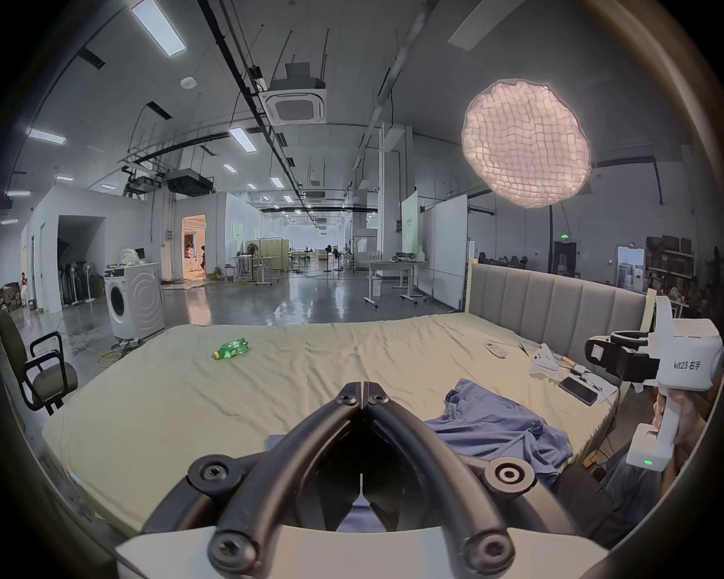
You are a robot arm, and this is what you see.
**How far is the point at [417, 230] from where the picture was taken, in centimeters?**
About 410.8 cm

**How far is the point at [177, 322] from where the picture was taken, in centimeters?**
About 235.6 cm

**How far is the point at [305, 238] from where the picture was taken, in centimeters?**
About 735.7 cm

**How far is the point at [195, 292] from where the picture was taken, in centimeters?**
About 427.0 cm

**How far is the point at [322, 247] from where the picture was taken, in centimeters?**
About 749.1 cm

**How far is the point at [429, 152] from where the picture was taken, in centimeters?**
About 645.1 cm

